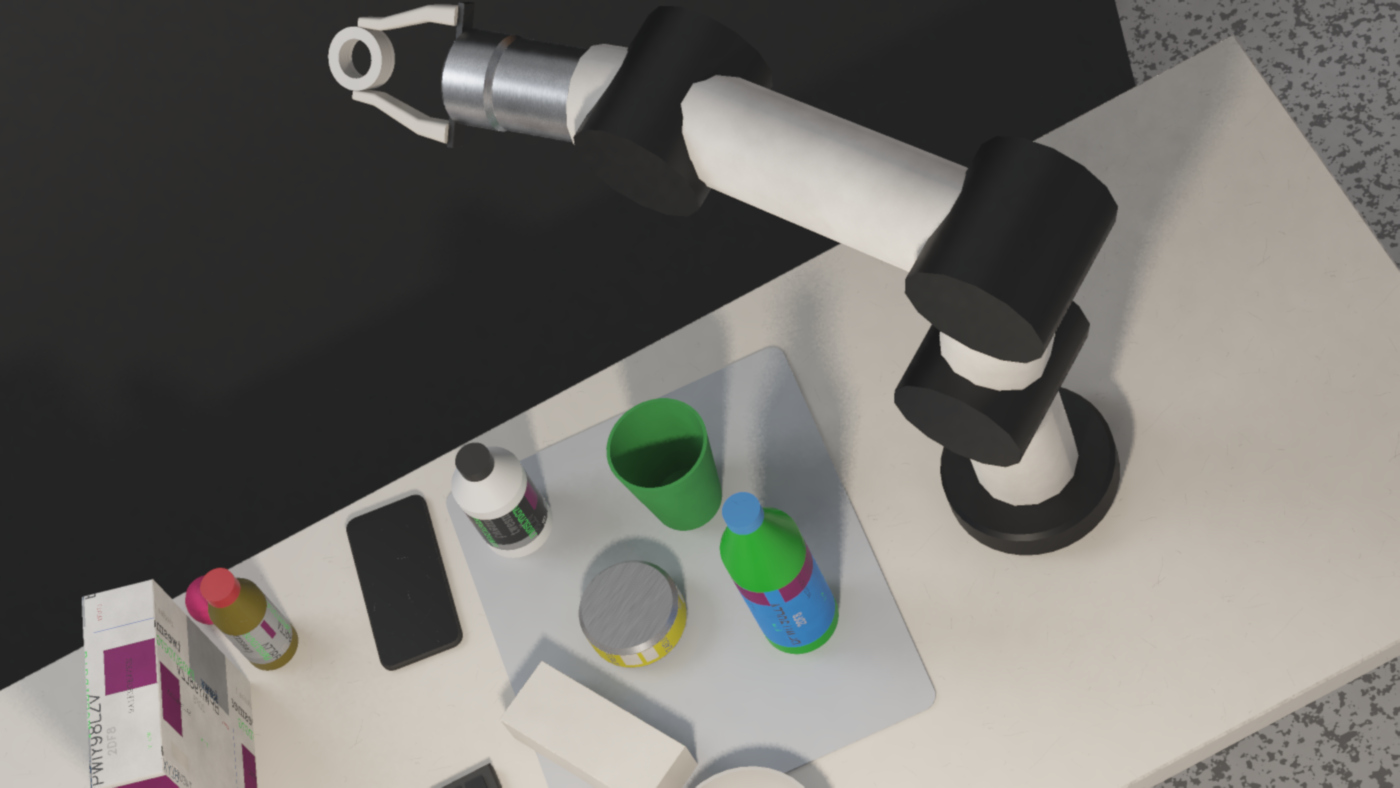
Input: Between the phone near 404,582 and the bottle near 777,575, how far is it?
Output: Roughly 0.39 metres.
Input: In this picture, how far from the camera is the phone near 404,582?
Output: Roughly 2.68 metres.
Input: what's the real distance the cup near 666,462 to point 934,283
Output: Roughly 0.52 metres.
